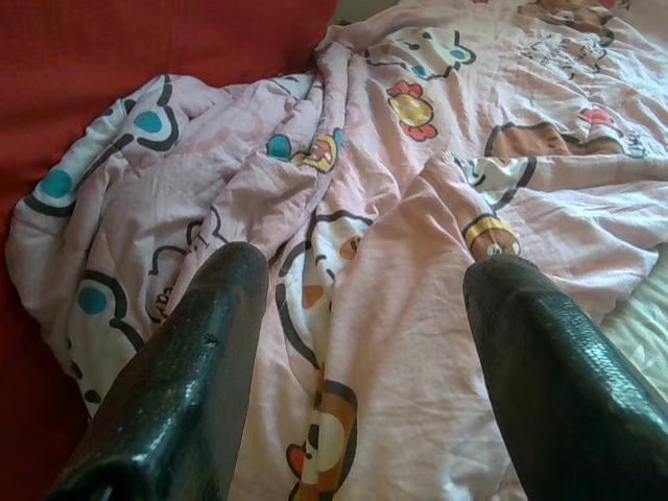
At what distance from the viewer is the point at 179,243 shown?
1.371ft

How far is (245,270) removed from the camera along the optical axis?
9.2 centimetres

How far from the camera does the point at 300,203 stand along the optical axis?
47.1cm

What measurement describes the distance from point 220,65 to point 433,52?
15.86 inches

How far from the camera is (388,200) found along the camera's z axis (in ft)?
1.651

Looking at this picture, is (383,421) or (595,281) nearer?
(383,421)

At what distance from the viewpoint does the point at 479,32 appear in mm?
839

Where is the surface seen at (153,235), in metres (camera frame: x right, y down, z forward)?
(-0.172, -0.014, 0.408)

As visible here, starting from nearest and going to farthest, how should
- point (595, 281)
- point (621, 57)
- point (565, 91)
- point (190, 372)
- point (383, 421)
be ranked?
point (190, 372) → point (383, 421) → point (595, 281) → point (565, 91) → point (621, 57)

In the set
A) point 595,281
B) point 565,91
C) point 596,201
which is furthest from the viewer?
point 565,91

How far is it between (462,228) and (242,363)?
0.334 m

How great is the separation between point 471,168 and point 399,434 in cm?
35.0

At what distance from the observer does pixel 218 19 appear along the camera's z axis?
511 millimetres

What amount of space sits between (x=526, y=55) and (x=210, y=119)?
0.621m

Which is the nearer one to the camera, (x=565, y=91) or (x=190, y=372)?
(x=190, y=372)

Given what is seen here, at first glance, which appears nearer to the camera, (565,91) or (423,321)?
(423,321)

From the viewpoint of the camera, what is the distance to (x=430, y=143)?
0.609 m

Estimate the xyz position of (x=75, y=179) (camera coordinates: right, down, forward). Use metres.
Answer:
(-0.248, -0.069, 0.409)

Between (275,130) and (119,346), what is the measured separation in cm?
28.4

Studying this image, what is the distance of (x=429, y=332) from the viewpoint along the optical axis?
0.349m

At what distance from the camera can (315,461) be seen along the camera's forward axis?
0.350 metres

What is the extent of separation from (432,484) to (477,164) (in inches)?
15.28

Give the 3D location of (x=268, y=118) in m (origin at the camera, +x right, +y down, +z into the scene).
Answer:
(-0.078, -0.158, 0.509)
